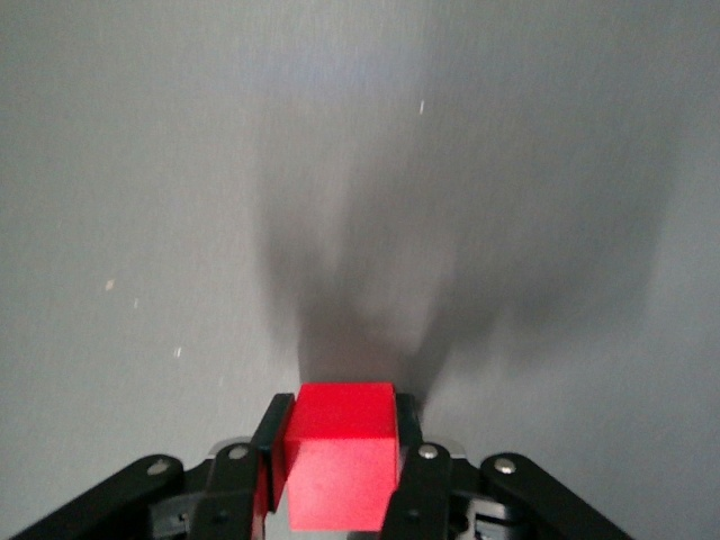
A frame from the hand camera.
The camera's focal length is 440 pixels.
From the camera, how far is the surface at [160, 172]? Answer: 152 mm.
Camera-to-surface at [251, 389] range? Answer: 168 mm.
Compare the surface at [173, 362] with the surface at [188, 519]: which one is closer to the camera? Answer: The surface at [188, 519].
